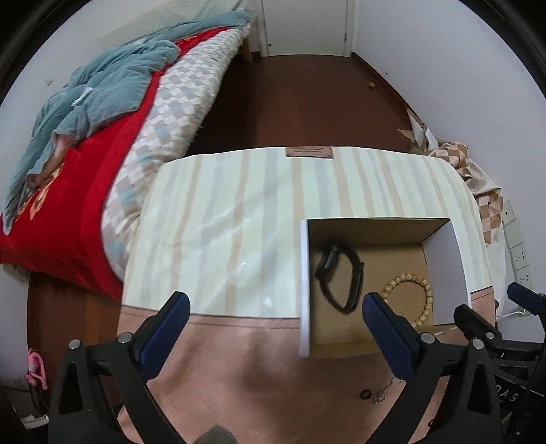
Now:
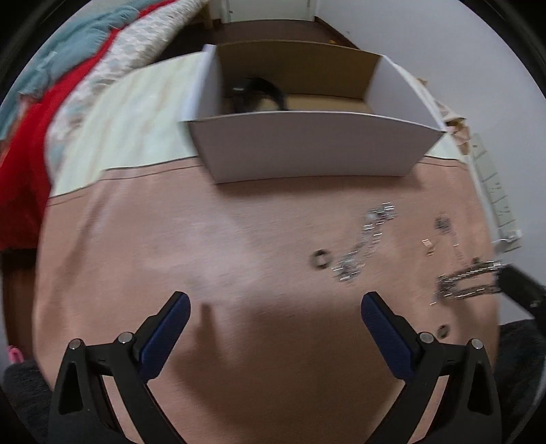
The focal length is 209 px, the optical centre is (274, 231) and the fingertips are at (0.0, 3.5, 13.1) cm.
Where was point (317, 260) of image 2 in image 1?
[361, 395]
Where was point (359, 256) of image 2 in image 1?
[388, 390]
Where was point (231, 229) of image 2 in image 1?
[311, 379]
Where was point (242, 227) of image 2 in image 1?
[318, 378]
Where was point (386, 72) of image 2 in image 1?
[446, 239]
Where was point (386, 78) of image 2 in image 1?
[445, 244]
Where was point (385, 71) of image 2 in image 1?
[446, 238]
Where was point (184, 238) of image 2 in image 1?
[278, 382]
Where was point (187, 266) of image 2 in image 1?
[279, 399]
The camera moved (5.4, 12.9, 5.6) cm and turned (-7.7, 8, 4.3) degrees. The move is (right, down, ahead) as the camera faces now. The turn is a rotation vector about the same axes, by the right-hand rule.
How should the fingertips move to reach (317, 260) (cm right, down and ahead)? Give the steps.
Match in image 1: (361, 395)
Lens distortion: too large to triangulate
Depth ≈ 14.2 cm
Right of the camera = (x - centre x) * depth / focal length = (317 - 274) * 14.2 / 209 = 2.9 cm
Down from the camera = (y - centre y) * depth / focal length = (260 - 231) * 14.2 / 209 = 2.0 cm
Offset = (right, down, depth) - fingertips = (2.9, 2.0, 14.2) - (0.0, 3.5, 13.1) = (2.9, -1.5, 1.1) cm
Between the fingers? maybe
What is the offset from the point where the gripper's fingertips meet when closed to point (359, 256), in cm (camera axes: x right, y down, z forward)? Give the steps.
Match in image 1: (388, 390)
Lens distortion: too large to triangulate
Depth ≈ 14.4 cm
Right of the camera ≈ 6.2 cm
Down from the camera ≈ 1.8 cm
Offset = (right, down, depth) - fingertips = (6.2, 1.8, 14.4) - (0.0, 3.5, 13.1) = (6.2, -1.7, 1.3) cm
Between the fingers? no
